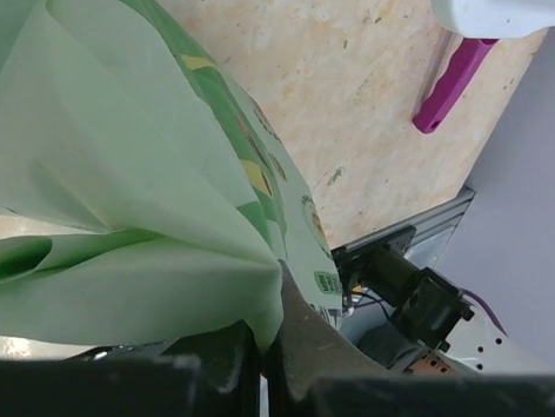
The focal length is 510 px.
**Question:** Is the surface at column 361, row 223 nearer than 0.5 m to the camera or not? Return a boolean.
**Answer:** False

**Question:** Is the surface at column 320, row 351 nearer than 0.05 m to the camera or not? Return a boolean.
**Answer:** False

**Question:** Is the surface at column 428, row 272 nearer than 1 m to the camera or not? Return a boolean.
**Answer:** True

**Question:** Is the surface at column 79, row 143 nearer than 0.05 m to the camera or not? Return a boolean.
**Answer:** False

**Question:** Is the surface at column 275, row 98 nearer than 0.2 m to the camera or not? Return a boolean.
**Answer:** False

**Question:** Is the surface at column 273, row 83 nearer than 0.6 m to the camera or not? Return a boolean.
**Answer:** True

